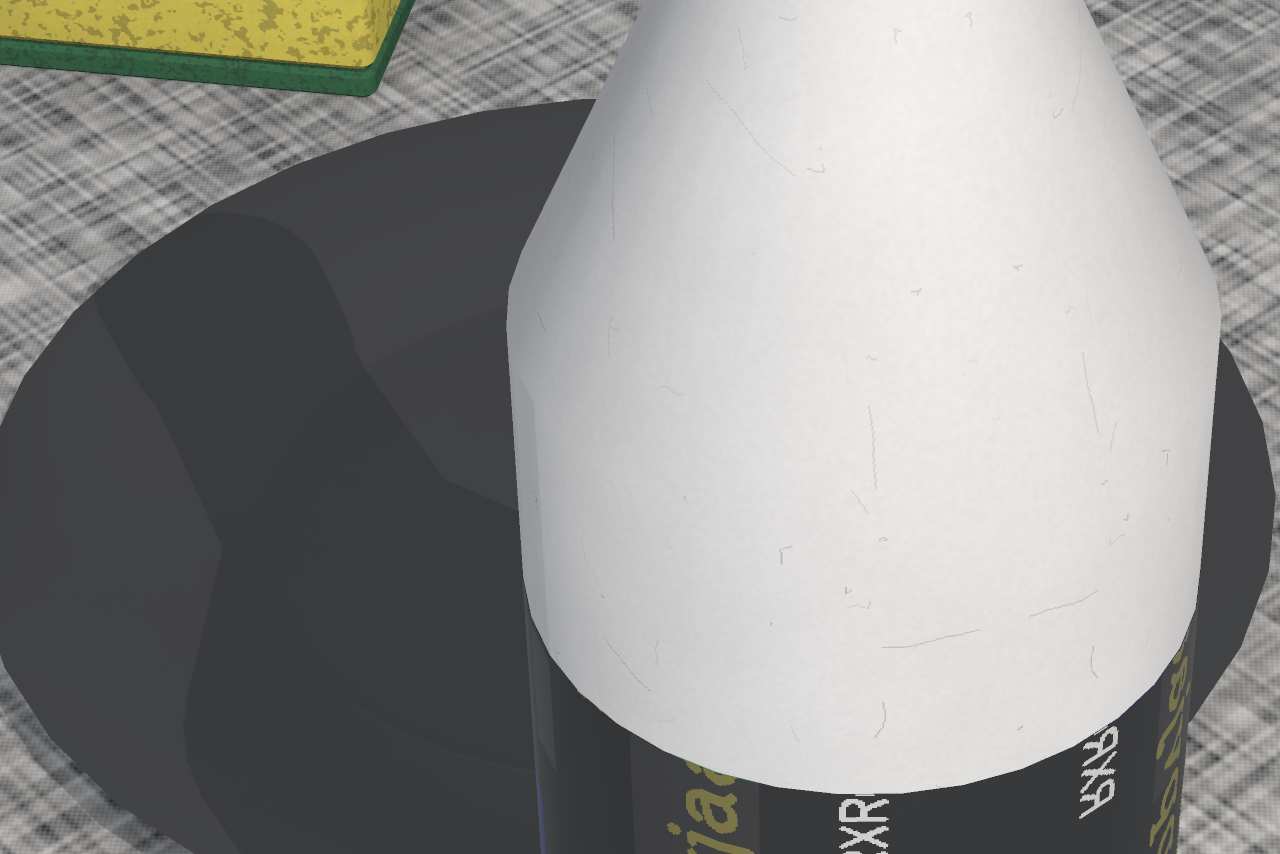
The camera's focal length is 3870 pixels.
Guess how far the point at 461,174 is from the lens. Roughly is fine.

The camera is 29 inches from the point at 461,174.

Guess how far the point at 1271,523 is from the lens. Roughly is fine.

The camera is 25 inches from the point at 1271,523.

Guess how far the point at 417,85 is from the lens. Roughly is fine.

The camera is 30 inches from the point at 417,85.

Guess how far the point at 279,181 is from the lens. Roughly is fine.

The camera is 28 inches from the point at 279,181.

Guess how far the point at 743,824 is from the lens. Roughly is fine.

The camera is 16 inches from the point at 743,824.

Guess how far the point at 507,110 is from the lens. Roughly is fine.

The camera is 29 inches from the point at 507,110.

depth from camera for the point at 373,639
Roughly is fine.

Its depth is about 25 inches.

